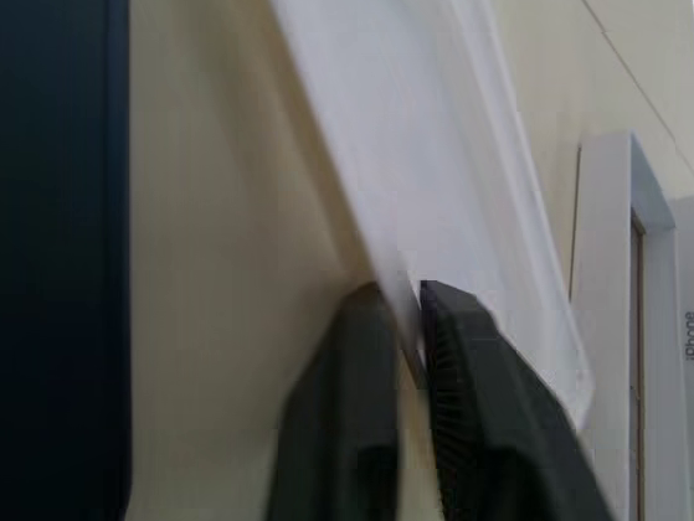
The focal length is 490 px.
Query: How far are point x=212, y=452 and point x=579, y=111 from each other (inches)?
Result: 9.1
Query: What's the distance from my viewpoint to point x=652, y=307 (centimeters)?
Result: 25.1
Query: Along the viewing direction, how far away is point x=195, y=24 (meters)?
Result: 0.085
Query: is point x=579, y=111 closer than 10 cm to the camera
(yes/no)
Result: no
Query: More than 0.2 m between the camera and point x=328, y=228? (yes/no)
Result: no
